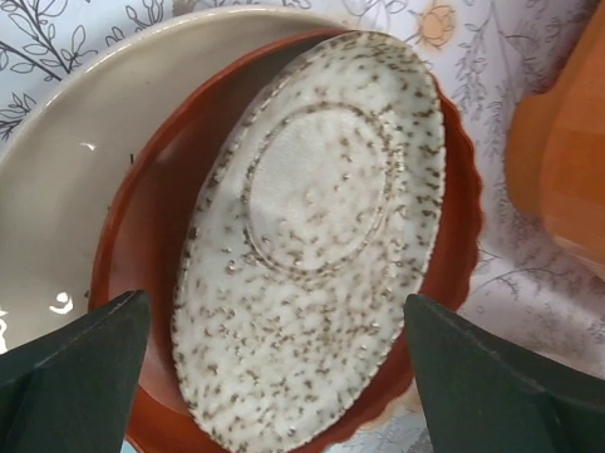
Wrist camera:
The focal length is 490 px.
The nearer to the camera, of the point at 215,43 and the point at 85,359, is the point at 85,359.
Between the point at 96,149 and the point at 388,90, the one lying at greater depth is the point at 388,90.
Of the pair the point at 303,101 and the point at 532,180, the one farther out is the point at 532,180.
